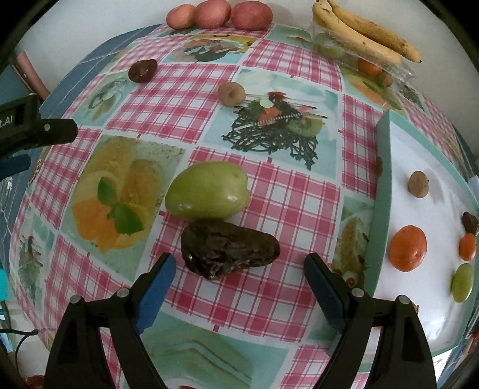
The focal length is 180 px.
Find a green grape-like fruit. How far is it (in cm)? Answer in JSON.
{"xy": [212, 189], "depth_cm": 9.6}
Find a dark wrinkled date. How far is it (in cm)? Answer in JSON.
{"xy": [217, 249], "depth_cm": 8.5}
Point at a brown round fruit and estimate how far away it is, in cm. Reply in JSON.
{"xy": [232, 95], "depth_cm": 14.0}
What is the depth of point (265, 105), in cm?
15.4
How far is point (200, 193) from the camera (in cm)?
9.6
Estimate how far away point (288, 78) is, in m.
0.16
